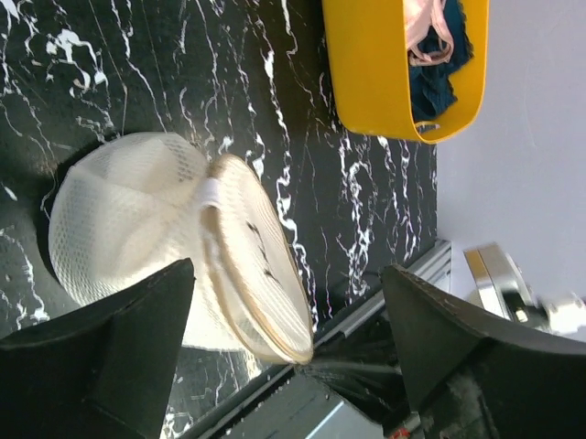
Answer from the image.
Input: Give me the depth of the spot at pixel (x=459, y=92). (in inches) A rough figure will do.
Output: About 20 in
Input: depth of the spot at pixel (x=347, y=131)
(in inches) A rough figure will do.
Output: About 19 in
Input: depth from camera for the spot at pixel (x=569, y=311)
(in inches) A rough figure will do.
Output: About 8 in
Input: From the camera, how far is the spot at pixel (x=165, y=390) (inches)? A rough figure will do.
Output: About 5 in
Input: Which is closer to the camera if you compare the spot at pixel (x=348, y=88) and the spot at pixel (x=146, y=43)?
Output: The spot at pixel (x=146, y=43)
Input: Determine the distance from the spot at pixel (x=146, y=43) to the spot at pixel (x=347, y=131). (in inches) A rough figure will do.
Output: About 11 in
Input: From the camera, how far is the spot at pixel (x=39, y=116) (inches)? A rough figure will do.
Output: About 10 in
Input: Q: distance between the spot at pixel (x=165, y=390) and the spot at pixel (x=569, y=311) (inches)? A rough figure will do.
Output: About 8 in
